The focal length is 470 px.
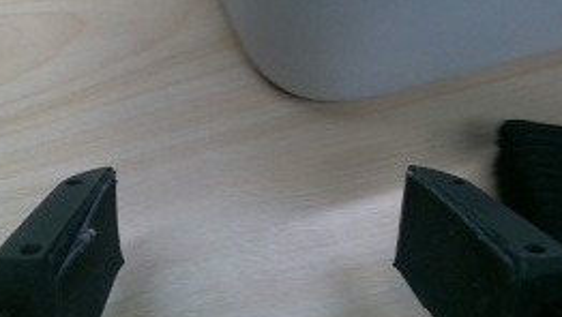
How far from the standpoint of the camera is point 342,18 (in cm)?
11.0

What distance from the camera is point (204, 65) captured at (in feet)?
0.478

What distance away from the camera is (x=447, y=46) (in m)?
0.132

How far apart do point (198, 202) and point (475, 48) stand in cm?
8.8

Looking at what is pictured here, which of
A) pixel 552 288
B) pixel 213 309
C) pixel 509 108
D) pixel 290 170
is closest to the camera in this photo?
pixel 552 288

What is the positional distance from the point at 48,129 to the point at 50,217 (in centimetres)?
6.6

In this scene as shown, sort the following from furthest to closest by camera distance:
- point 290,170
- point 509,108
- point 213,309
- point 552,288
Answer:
point 509,108, point 290,170, point 213,309, point 552,288

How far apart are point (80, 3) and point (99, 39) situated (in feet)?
0.059

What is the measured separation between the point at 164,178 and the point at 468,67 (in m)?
0.097

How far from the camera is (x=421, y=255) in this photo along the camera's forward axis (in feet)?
0.301

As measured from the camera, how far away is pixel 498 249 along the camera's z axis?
0.073m

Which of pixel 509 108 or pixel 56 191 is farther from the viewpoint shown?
pixel 509 108

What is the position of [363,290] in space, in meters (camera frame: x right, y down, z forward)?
(0.020, 0.034, 0.122)

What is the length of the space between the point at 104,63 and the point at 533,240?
0.122 meters

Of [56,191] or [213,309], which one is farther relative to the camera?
[213,309]

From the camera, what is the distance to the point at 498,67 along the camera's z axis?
0.162 m

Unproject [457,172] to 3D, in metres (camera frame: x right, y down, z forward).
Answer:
(0.050, 0.004, 0.142)

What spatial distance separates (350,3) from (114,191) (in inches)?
2.57

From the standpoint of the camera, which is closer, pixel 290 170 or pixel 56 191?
pixel 56 191

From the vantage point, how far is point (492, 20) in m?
0.129

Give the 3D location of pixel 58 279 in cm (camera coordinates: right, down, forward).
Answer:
(-3.2, 1.8, 6.4)

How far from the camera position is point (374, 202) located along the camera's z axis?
0.133m

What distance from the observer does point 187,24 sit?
0.152m
